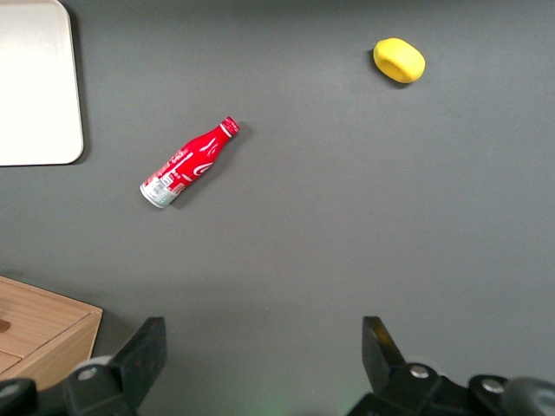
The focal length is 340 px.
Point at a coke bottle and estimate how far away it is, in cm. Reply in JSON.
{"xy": [189, 164], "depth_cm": 52.5}
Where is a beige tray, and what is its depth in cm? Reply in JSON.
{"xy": [35, 87], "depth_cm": 56.1}
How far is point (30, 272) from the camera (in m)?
0.595
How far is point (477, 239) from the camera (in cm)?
58.1
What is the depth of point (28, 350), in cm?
46.6
